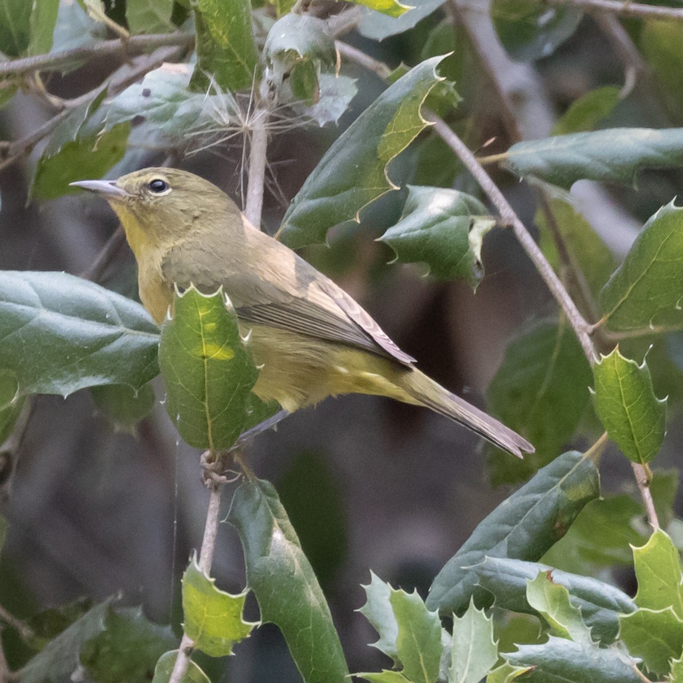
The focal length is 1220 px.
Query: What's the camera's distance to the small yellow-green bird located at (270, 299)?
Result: about 29.4 cm
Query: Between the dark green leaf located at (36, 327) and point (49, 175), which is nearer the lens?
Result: the dark green leaf located at (36, 327)
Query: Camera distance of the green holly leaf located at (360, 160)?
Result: about 26.2 cm
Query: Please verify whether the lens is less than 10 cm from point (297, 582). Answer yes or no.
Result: no
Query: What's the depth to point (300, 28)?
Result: about 25.2 cm
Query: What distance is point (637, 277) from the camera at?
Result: about 25.1 cm
